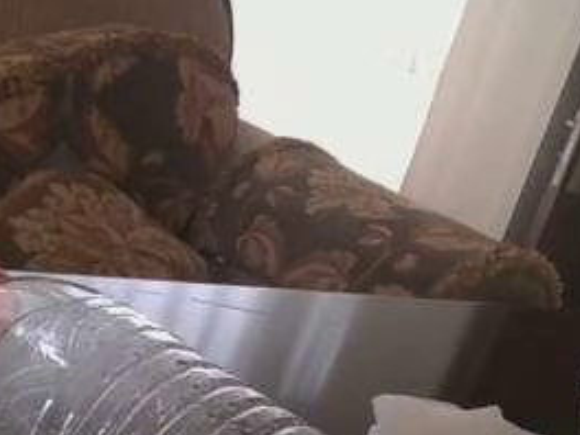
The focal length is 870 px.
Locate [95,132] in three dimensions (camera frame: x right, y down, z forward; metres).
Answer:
(-0.328, -0.142, 1.461)

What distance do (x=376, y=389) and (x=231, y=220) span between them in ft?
3.707

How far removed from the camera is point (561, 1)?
221.6 centimetres

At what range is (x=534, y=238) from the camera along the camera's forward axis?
7.120ft

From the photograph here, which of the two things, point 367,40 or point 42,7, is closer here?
point 42,7

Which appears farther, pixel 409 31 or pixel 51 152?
pixel 409 31

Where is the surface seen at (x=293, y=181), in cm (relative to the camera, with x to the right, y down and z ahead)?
(0.4, -6.3, 154.5)

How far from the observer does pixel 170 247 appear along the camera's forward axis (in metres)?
1.398

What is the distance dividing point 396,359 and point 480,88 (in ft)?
6.559

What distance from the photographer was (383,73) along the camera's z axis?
2.996 m

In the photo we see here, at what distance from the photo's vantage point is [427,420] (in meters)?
0.327

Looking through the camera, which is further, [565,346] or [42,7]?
[42,7]

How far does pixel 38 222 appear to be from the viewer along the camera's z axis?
1289mm

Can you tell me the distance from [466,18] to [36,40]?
1.363 meters

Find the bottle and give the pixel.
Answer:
[174,433]

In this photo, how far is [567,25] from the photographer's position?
2.192 meters

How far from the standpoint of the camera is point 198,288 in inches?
19.46

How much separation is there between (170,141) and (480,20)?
120.5 cm
